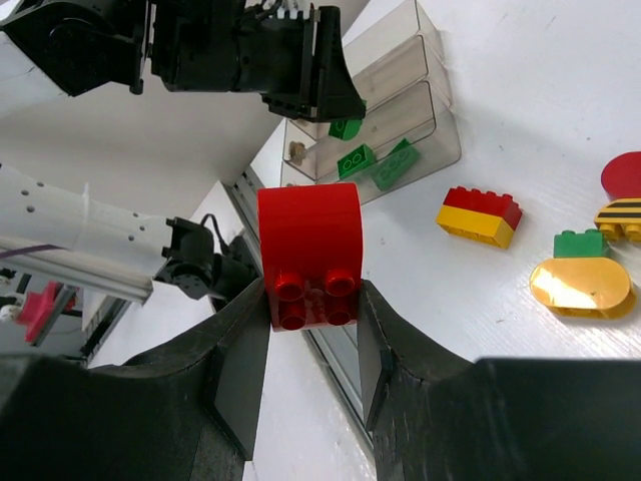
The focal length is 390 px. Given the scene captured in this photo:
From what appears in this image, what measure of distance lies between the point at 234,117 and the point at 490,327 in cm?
61.3

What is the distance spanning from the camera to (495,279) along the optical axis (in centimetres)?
35.3

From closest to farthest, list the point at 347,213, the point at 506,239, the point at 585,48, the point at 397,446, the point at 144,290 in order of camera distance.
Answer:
the point at 397,446 < the point at 347,213 < the point at 506,239 < the point at 585,48 < the point at 144,290

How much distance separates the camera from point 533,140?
0.378 meters

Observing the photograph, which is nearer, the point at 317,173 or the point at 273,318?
the point at 273,318

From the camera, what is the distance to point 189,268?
1.644 ft

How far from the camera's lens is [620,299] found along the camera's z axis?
0.849ft

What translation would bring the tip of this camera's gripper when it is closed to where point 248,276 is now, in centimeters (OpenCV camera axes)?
(-11.4, 3.8, 43.8)

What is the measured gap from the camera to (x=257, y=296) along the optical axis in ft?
0.397

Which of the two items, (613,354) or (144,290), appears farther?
(144,290)

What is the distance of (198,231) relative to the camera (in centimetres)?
52.7

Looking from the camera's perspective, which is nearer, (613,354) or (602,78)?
(613,354)

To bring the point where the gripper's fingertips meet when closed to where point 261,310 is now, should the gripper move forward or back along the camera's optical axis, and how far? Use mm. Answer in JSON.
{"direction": "back", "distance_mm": 27}

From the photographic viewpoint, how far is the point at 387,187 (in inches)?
18.70

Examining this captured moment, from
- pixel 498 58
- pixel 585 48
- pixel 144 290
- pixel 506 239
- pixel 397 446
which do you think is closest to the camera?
pixel 397 446

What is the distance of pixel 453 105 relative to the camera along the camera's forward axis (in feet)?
1.531

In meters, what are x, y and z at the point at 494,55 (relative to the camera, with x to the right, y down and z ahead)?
(0.191, -0.211, 0.451)

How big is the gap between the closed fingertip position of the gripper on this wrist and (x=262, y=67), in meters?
0.239

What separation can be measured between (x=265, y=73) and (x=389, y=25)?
0.291 m

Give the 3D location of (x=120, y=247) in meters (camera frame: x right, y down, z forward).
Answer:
(-0.246, 0.011, 0.461)

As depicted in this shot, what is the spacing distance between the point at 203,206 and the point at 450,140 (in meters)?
0.559

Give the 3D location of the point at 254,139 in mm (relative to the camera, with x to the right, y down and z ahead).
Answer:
(-151, -199, 800)

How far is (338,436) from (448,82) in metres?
0.425

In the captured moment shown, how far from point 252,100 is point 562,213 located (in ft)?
1.955

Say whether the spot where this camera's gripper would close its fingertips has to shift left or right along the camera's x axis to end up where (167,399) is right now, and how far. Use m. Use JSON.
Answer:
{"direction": "left", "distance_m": 0.016}

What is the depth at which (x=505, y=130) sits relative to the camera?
15.90 inches

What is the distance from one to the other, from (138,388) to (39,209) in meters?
0.460
